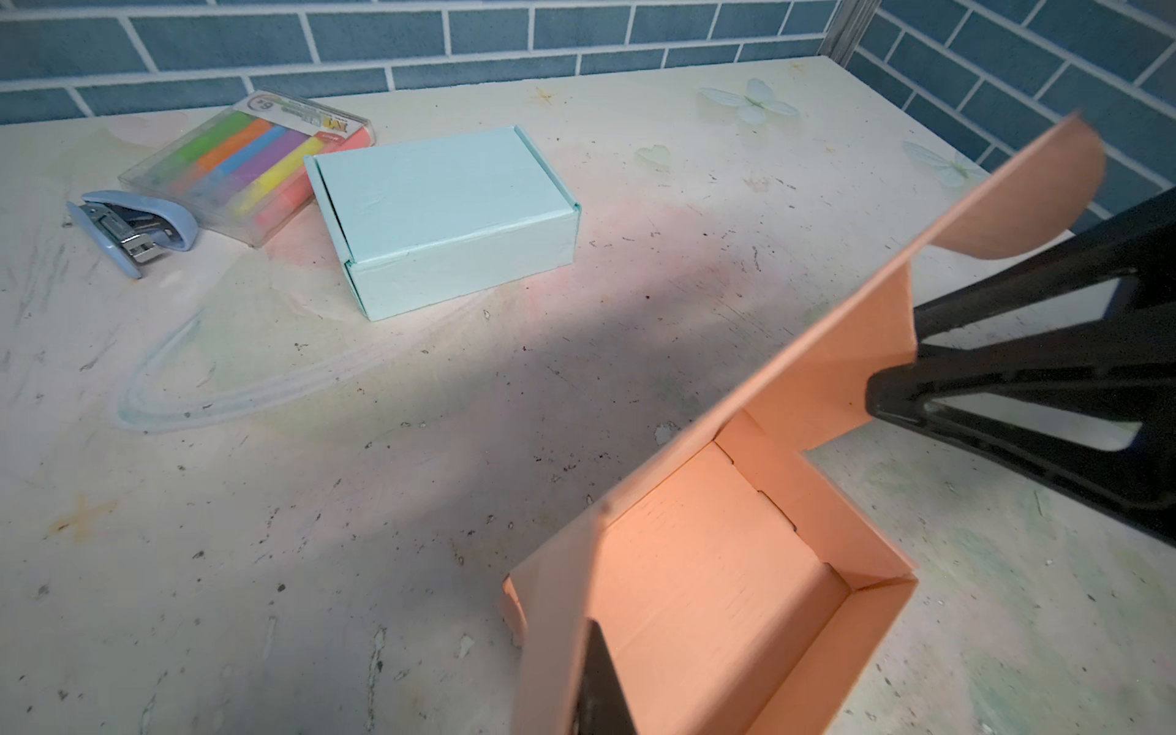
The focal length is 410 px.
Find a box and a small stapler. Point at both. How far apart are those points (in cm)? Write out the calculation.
Box: pixel (451, 215), depth ≈ 26.1 cm
Small stapler: pixel (132, 225), depth ≈ 25.5 cm
Offset in the image plane ≈ 19.4 cm
Depth offset = 26.1 - 25.5 = 0.6 cm
Distance = √(offset in the image plane² + depth offset²) = √(19.4² + 0.6²) = 19.4 cm
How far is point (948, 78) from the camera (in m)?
0.549
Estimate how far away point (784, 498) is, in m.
0.226
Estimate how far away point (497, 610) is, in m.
0.194
